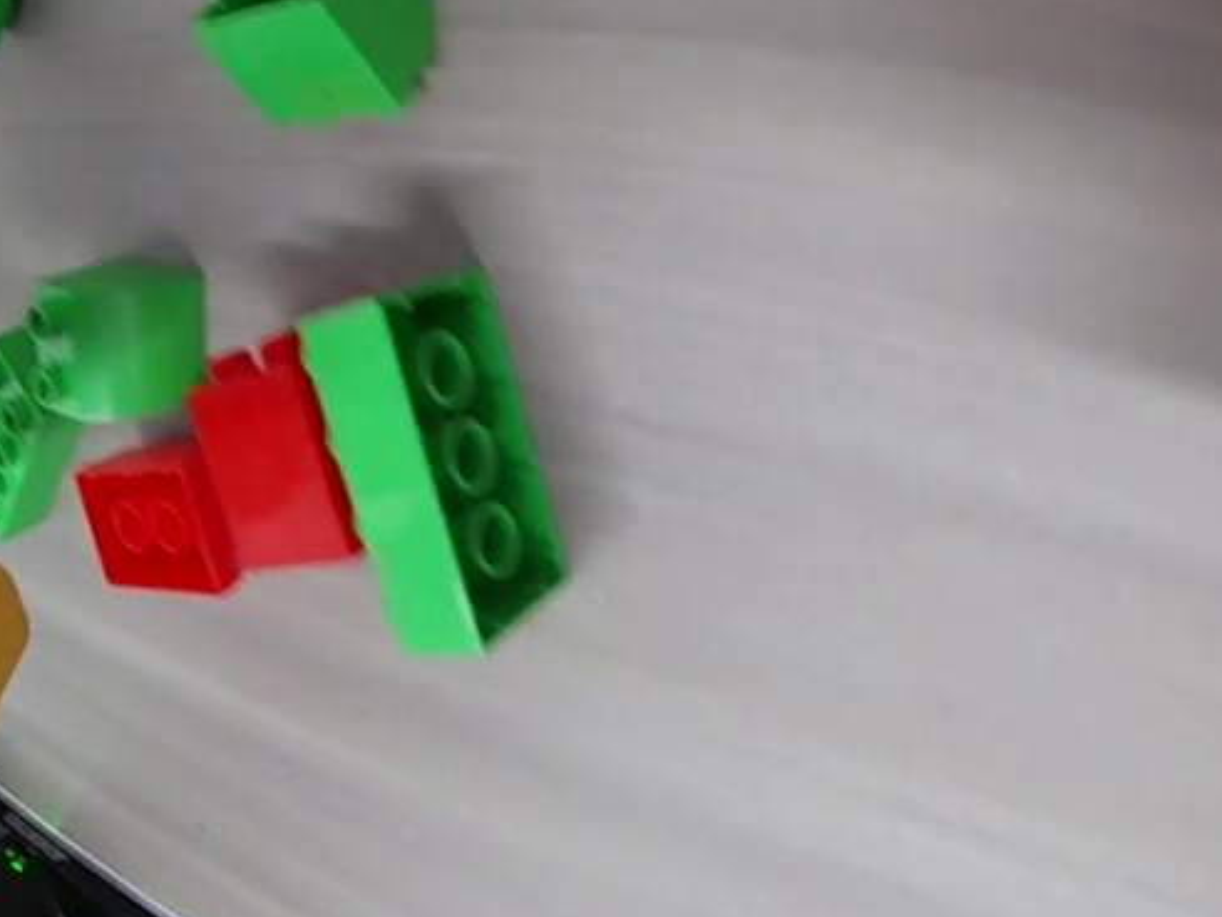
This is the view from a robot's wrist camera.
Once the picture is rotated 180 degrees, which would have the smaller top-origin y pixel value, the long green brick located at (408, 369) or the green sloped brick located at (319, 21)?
the long green brick
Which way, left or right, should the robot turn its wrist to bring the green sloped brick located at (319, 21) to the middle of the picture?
left
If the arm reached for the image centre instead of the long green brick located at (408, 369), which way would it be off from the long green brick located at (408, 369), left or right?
right
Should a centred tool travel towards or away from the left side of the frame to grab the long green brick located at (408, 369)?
towards
